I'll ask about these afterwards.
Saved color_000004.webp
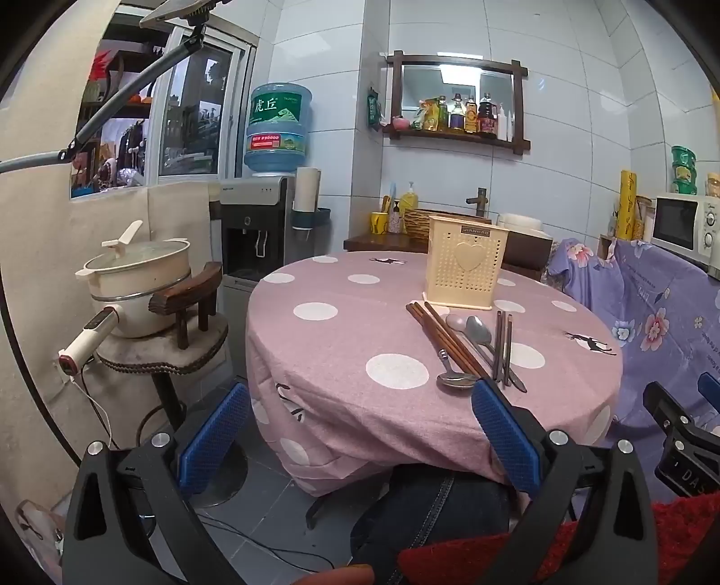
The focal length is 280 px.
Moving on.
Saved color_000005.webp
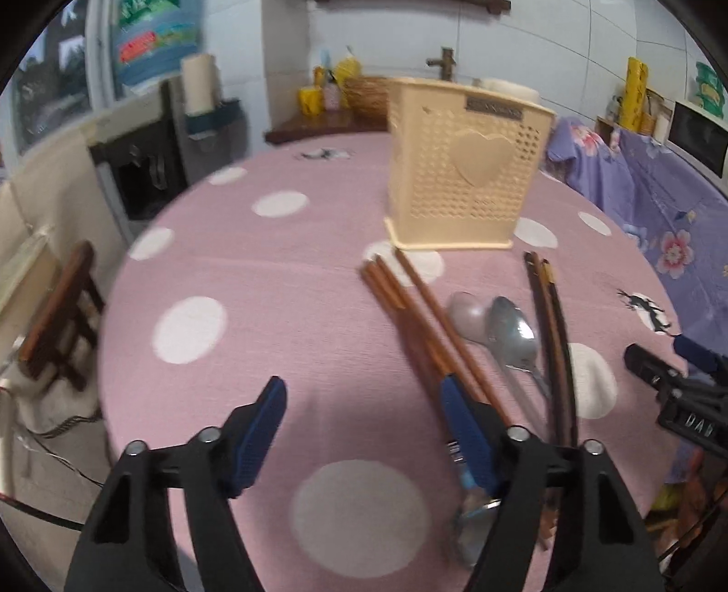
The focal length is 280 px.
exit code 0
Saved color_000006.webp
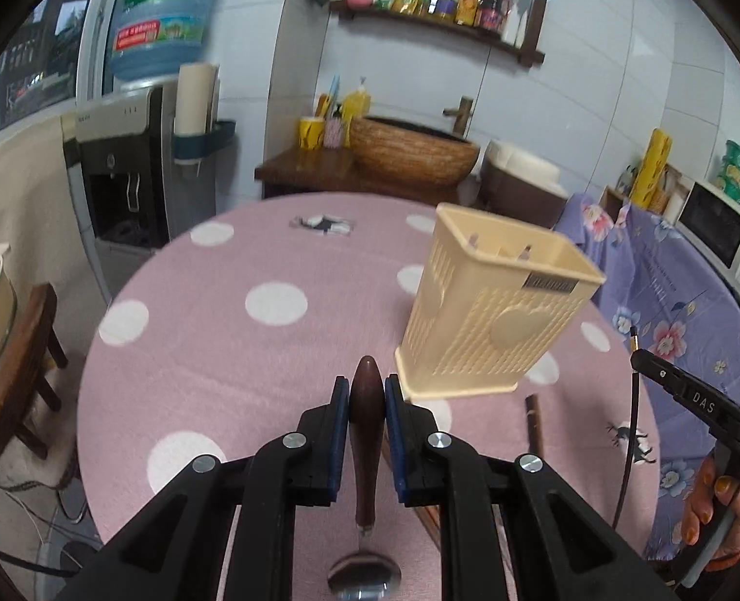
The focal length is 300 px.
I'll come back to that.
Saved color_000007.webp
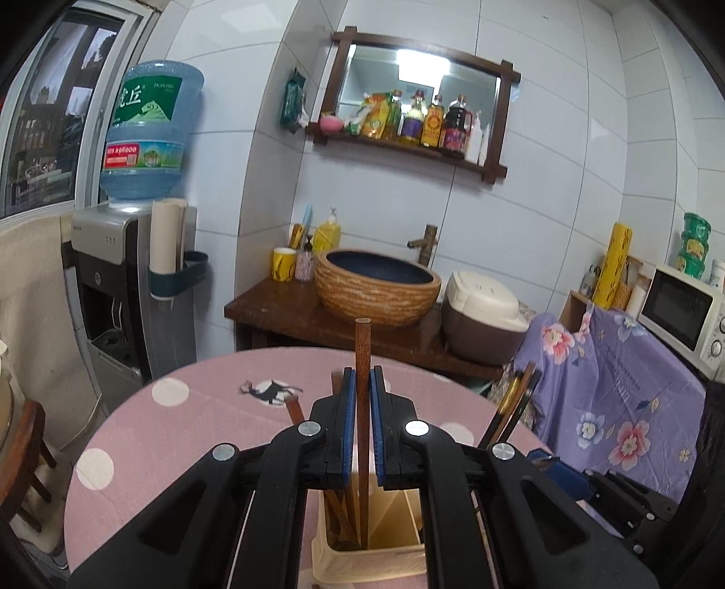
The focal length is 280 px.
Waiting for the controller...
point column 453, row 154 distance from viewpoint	0.816 m
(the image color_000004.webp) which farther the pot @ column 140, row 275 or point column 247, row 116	Point column 247, row 116
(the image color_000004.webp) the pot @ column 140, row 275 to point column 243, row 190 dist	0.634 m
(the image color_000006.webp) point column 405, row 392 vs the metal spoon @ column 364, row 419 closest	The metal spoon @ column 364, row 419
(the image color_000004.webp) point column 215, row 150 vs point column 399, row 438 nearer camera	Point column 399, row 438
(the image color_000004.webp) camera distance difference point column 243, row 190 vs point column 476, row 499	0.711 m
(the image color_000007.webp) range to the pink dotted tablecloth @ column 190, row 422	0.333 m
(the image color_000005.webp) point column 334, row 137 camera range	0.579 m
